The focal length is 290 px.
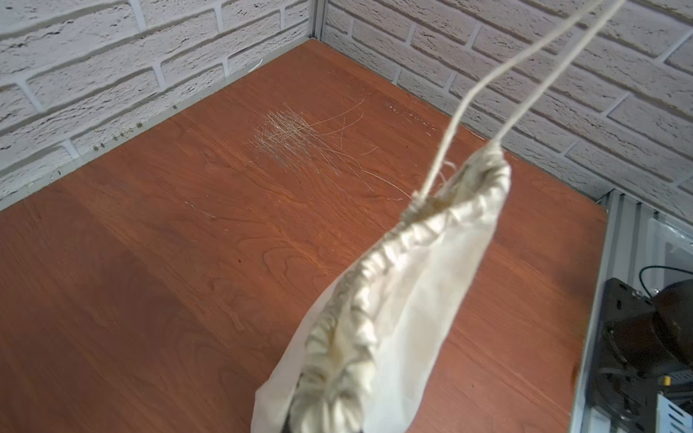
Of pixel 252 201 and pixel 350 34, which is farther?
pixel 350 34

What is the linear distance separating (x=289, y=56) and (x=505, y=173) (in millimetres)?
658

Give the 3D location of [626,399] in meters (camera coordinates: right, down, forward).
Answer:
(0.328, 0.202, 0.377)

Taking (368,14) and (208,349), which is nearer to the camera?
(208,349)

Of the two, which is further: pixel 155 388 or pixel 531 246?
pixel 531 246

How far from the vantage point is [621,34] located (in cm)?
47.1

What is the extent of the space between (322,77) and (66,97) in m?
0.437

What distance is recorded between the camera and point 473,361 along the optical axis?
0.378 meters

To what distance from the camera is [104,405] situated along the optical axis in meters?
0.277

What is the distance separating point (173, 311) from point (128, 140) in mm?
288

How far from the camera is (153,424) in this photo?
279 mm

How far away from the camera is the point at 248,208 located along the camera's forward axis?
1.395 ft

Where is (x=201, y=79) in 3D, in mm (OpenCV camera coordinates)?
(-282, -246, 538)

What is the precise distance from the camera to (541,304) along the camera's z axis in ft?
1.444

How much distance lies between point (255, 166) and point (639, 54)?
0.602 metres

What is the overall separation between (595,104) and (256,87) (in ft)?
1.996

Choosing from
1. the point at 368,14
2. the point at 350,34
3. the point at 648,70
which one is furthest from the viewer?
the point at 350,34

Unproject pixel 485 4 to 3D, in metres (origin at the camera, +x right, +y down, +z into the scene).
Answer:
(0.240, -0.347, 0.533)

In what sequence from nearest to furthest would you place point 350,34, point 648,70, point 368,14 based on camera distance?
point 648,70 → point 368,14 → point 350,34

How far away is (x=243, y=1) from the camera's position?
52.6 centimetres

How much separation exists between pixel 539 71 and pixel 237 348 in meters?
0.643

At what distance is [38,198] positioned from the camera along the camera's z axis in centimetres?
36.9

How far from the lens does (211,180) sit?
0.438 m
